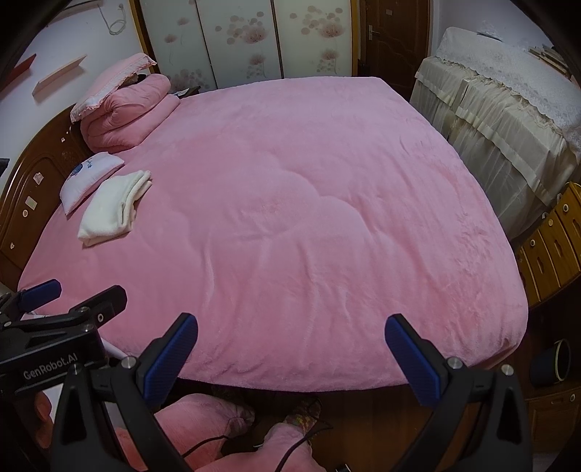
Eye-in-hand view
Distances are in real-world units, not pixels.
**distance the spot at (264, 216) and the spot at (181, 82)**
2.384 m

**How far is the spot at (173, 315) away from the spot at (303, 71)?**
2.228 m

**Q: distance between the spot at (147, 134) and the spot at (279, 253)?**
1.301 m

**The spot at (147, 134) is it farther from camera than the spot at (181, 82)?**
no

